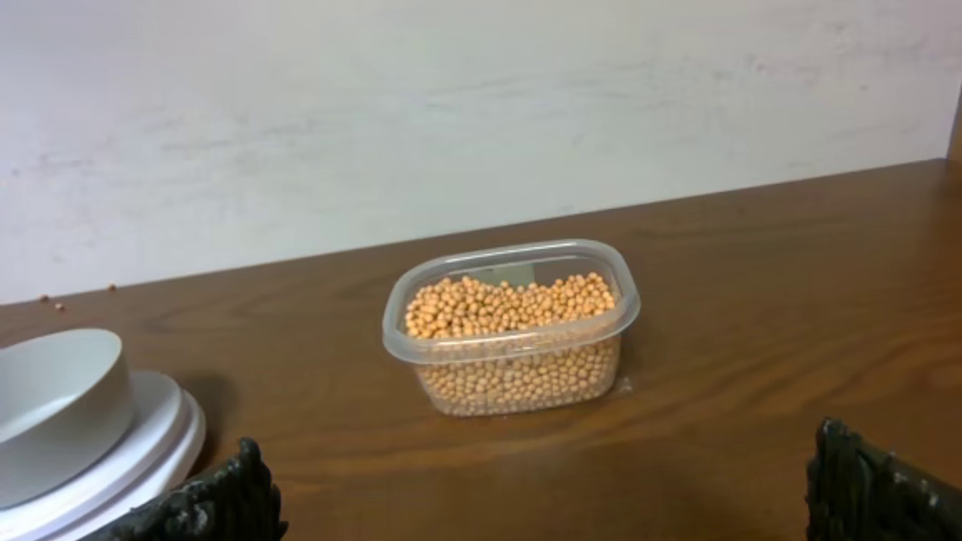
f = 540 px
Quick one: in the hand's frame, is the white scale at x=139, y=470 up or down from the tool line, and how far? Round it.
15 centimeters down
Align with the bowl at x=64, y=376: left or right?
left
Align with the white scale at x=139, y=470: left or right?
left
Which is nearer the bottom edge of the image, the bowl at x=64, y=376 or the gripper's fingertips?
the gripper's fingertips
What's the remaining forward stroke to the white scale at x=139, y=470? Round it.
about 17 centimeters
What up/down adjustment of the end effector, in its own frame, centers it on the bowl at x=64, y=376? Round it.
12 centimeters down
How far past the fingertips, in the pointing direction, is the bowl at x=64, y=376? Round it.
about 23 centimeters
